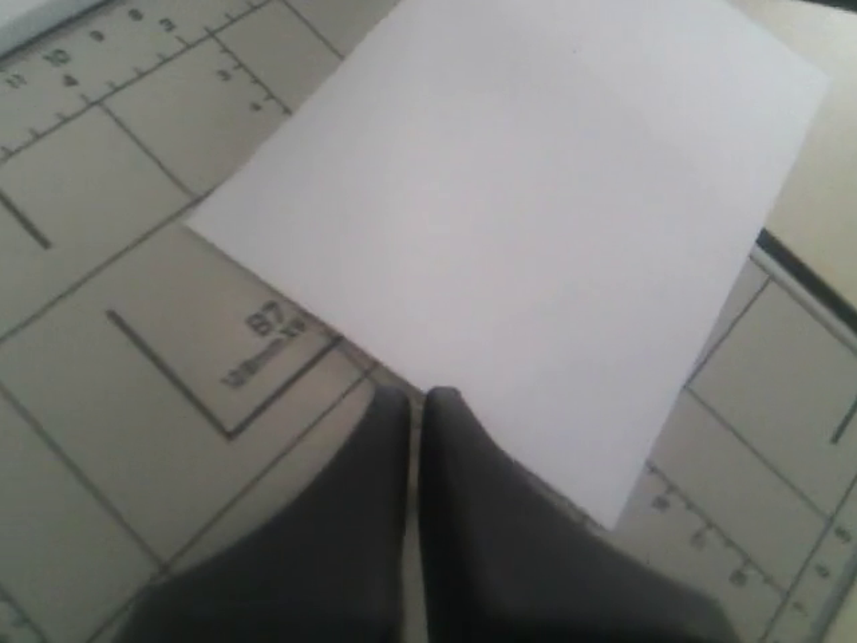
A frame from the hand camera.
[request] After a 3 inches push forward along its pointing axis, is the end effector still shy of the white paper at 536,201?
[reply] no
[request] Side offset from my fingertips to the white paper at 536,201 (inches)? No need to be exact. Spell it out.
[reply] right: one inch
